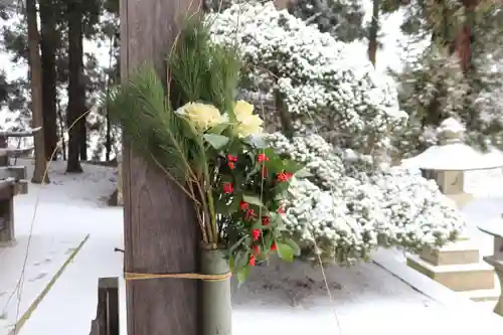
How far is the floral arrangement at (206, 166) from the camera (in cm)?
57.0
